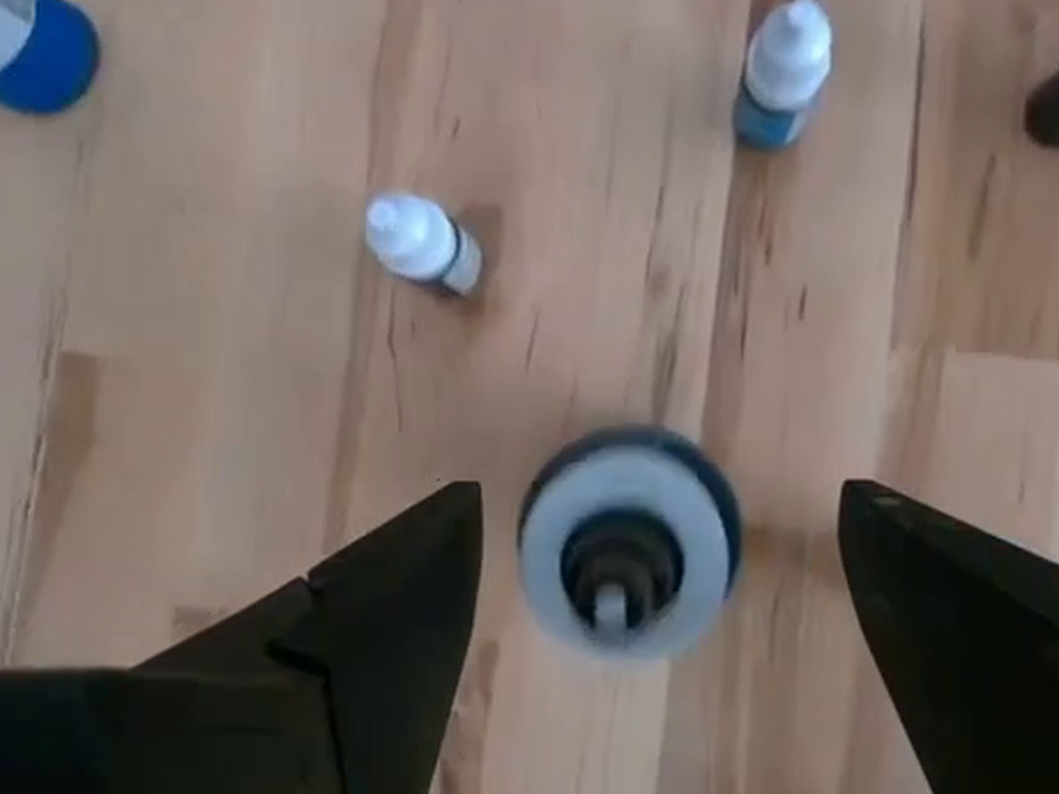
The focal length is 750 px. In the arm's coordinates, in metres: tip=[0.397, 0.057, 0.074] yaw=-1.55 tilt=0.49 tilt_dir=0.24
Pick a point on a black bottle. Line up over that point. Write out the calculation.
Black bottle: at (627, 544)
Where the gripper would land: (669, 508)
Offset right in the picture ~ -0.005 m
Offset up in the picture ~ -0.004 m
Picture right, in the arm's axes = (cos(yaw), sin(yaw)) = (cos(-1.55), sin(-1.55)) = (0.021, -1.000)
Picture up, in the arm's axes = (-sin(yaw), cos(yaw)) = (1.000, 0.021)
Move = offset right * picture right + offset up * picture up = -0.005 * (0.021, -1.000) + (-0.004) * (1.000, 0.021) = (-0.004, 0.005) m
Goal = tip + move = (0.397, 0.057) + (-0.004, 0.005) = (0.393, 0.062) m
Length of the move = sqrt((-0.004)**2 + 0.005**2) = 0.006 m
Lined up already (within 0.02 m)? 0.006 < 0.02, so yes
